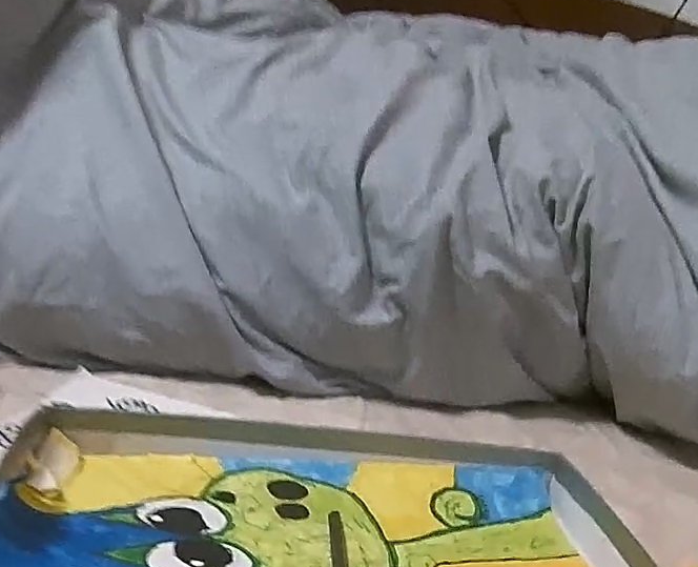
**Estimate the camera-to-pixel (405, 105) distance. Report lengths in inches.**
28.7 inches, roughly.

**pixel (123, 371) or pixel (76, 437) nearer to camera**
Pixel (76, 437), by the look of it.

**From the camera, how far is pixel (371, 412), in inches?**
Estimated at 25.5 inches.

